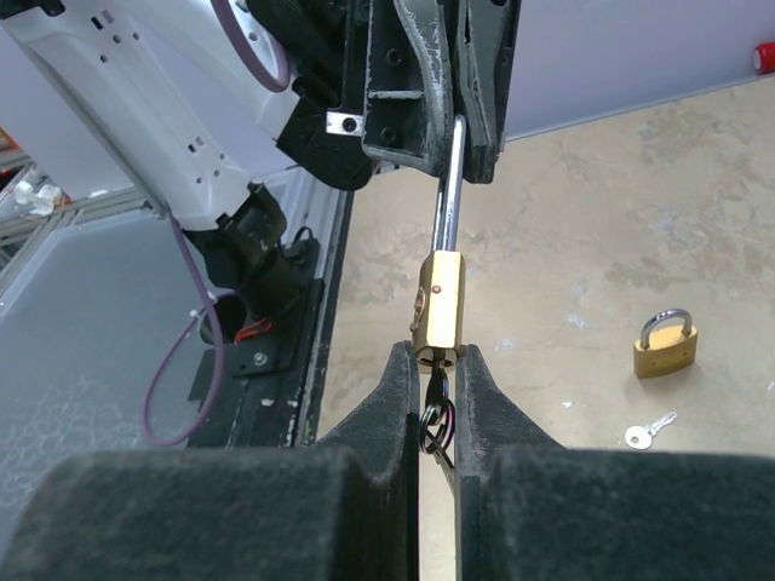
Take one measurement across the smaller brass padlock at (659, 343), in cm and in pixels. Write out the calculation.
Actual size ~ 4.8 cm
Opposite edges: (633, 343), (696, 343)
Size in pixels = 696 - 633 = 63 px
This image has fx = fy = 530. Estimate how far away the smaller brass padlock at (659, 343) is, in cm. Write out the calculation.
Distance = focal length * actual size / size in pixels = 530 * 4.8 / 63 = 40.4 cm
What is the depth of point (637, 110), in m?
0.681
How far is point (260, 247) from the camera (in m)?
0.514
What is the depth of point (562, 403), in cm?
43.3
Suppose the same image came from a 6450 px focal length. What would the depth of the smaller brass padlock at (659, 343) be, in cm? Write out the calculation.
Distance = focal length * actual size / size in pixels = 6450 * 4.8 / 63 = 491.4 cm
